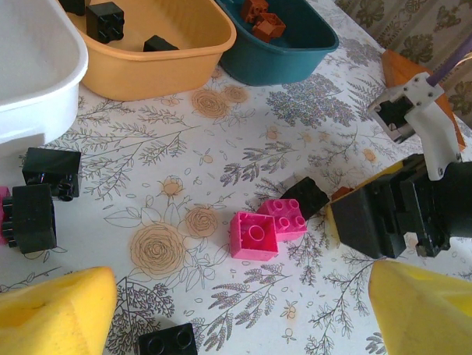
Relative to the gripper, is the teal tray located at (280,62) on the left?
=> nope
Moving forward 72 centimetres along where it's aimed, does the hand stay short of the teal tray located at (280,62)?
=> nope
